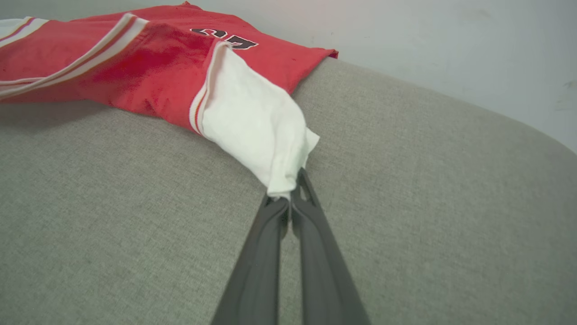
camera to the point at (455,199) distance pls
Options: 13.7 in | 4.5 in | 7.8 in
7.8 in

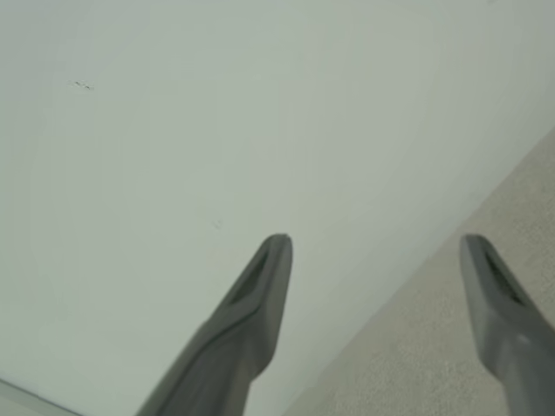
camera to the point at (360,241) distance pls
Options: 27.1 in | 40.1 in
27.1 in

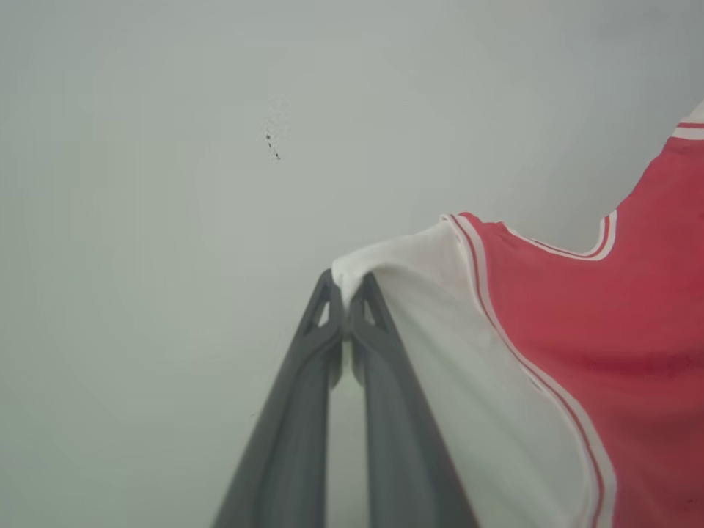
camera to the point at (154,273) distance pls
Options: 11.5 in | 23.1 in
23.1 in

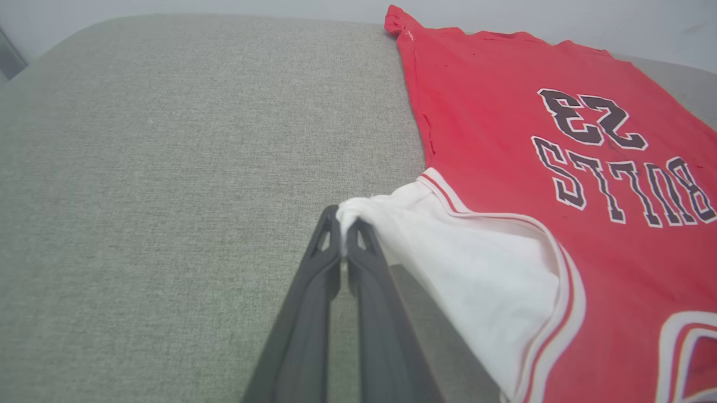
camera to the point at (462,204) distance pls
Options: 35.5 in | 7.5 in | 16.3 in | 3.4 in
7.5 in

